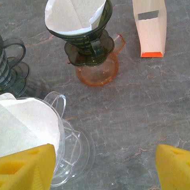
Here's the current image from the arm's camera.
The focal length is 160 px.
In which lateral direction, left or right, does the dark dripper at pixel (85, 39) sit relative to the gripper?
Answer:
left
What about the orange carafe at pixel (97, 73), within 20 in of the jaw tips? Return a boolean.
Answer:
true
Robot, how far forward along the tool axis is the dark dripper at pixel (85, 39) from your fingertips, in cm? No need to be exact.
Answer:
17 cm
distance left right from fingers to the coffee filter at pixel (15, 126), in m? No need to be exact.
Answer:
0.10 m to the left
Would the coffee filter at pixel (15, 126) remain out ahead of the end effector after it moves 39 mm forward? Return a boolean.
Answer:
true
